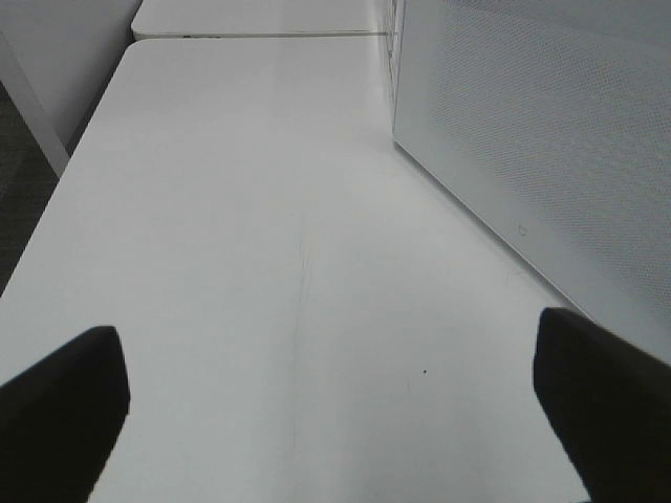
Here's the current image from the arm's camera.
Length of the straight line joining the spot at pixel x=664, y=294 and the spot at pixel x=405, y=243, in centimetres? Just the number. 20.0
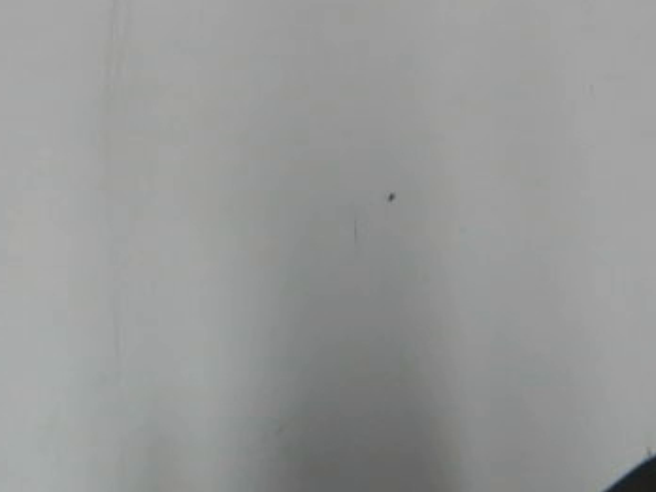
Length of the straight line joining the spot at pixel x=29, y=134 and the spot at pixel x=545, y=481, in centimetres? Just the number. 21.0
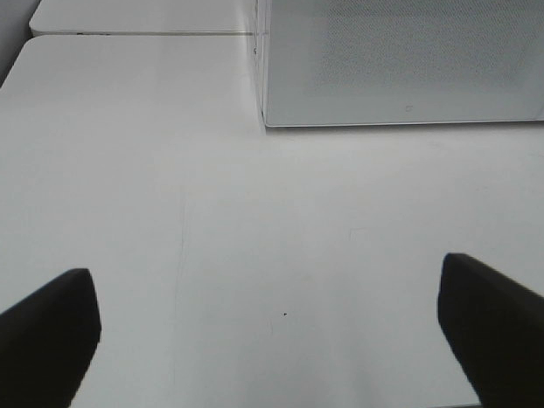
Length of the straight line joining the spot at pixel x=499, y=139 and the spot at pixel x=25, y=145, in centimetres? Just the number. 57.0
